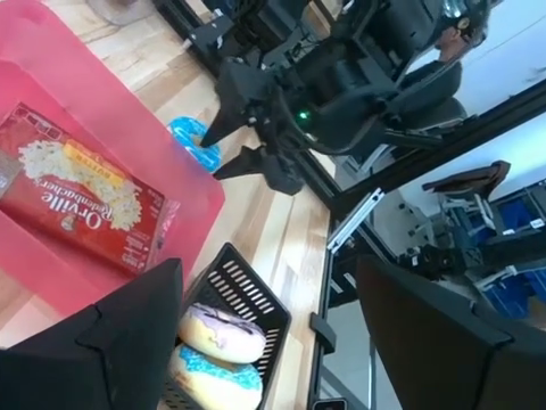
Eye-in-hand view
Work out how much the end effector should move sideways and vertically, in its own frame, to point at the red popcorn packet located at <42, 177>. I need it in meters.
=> To line the gripper up with the red popcorn packet located at <42, 177> in its own frame, it should move 0.175 m left and 0.024 m down.
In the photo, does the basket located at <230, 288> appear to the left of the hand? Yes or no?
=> yes
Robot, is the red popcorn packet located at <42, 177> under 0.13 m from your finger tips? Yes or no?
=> no
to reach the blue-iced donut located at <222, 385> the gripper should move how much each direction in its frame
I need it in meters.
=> Estimate: 0.025 m left, 0.168 m down and 0.122 m forward.
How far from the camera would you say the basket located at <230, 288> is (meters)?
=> Approximately 0.394 m.
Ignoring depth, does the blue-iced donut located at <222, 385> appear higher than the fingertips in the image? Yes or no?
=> No.
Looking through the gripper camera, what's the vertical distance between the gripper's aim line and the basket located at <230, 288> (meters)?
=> Shift 0.160 m down to line up.
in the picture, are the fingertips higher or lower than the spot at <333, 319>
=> In the picture, the fingertips appear higher than the spot at <333, 319>.
